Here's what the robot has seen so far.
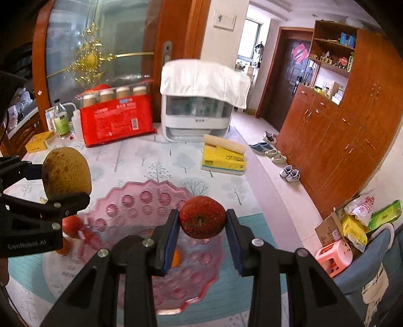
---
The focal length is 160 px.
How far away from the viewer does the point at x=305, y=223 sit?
1.229 m

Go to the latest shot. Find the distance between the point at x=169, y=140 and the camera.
0.564 m

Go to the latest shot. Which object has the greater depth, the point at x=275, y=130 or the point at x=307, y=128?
the point at x=275, y=130

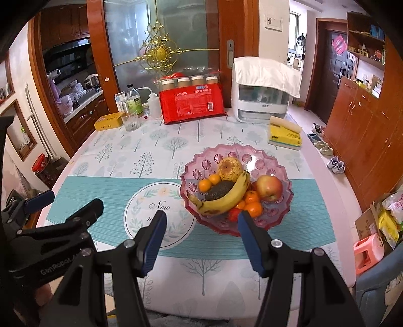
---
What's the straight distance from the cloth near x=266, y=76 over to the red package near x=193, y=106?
0.343 m

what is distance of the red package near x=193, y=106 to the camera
0.641 m

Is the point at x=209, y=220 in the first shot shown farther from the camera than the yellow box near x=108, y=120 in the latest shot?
no

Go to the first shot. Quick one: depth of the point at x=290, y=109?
1.727 m

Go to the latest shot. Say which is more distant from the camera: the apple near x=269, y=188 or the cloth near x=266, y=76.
the cloth

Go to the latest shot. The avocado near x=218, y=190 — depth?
0.363 m

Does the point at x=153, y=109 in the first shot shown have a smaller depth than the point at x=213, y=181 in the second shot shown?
no

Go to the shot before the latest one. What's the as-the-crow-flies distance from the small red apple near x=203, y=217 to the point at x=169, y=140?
0.501 m

